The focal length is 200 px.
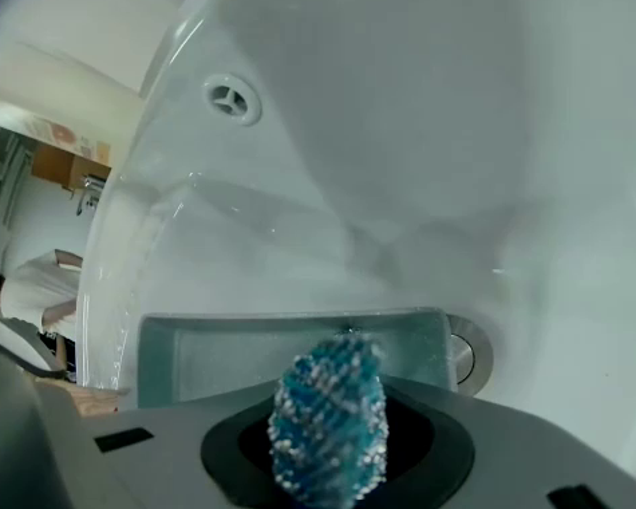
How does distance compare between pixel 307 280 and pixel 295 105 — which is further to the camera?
pixel 307 280

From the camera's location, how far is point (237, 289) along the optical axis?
0.535 feet

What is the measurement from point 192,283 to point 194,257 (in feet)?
0.068

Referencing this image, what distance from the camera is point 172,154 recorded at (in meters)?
0.126

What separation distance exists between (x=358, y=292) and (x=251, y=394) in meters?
0.091

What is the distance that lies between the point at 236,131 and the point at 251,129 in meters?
0.010

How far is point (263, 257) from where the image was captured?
0.165m

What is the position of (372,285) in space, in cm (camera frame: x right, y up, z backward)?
(3.7, -2.1, -13.2)

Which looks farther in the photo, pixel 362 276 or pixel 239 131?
pixel 362 276

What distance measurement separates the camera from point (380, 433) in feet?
0.177

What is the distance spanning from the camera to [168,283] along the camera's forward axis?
146 millimetres

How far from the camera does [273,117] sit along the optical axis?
0.245 feet

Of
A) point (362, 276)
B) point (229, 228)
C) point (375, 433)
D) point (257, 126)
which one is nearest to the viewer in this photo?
point (375, 433)

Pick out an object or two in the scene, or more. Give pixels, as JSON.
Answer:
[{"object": "drain", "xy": [474, 352]}, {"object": "blue scrubber", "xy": [328, 418]}]

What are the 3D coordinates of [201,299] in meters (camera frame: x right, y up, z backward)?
(-0.097, -0.035, -0.155)

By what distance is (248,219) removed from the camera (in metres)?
0.163

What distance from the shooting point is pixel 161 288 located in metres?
0.142

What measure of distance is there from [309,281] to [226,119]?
113 mm
